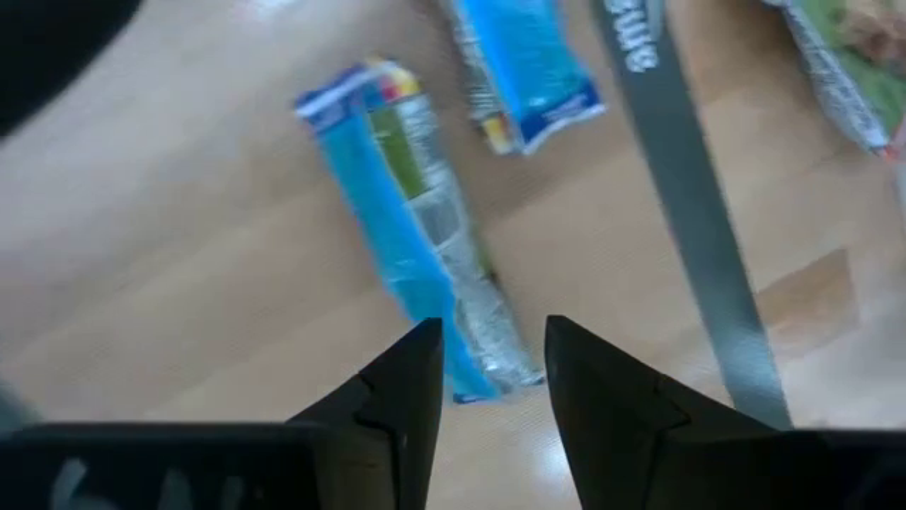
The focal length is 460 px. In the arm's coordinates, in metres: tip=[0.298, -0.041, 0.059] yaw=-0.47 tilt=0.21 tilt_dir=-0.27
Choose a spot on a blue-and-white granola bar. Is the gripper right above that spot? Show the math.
Blue-and-white granola bar: pixel (412, 225)
Where the gripper would land: (457, 271)
Gap right in the image ≈ -0.015 m
Gap up in the image ≈ 0.016 m
Image right, in the arm's axes = (cos(yaw), sin(yaw)) = (cos(-0.47), sin(-0.47)) = (0.892, -0.453)
Image up, in the arm's axes = (-sin(yaw), cos(yaw)) = (0.453, 0.892)
Move = gap right × image right + gap up × image up = -0.015 × (0.892, -0.453) + 0.016 × (0.453, 0.892) = (-0.006, 0.021) m
Goal = tip + move = (0.298, -0.041) + (-0.006, 0.021) = (0.292, -0.020) m
Distance to move = √((-0.006)² + 0.021²) = 0.022 m
Lined up (within 0.02 m)? 0.022 ≥ 0.02, so no
